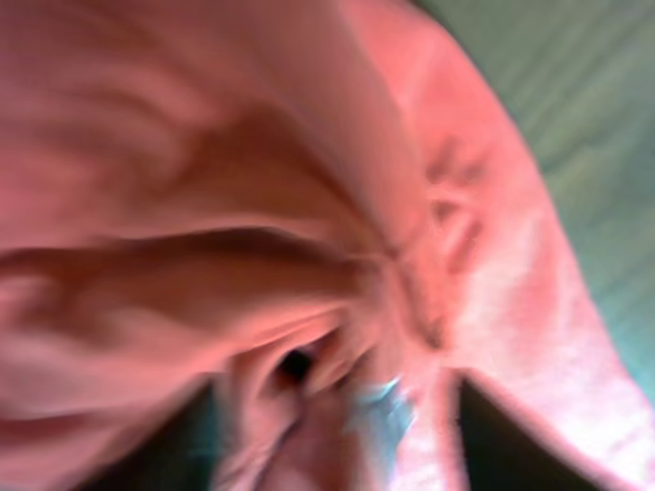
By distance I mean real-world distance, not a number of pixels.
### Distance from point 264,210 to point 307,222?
Around 1.7cm.

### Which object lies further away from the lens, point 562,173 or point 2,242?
Looks like point 562,173.

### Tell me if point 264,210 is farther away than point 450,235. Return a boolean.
false

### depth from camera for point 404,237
Close to 17.9cm.

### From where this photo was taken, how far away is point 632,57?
Point 632,57 sits about 16.1cm away.

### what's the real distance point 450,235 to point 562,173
I get 5.0cm.

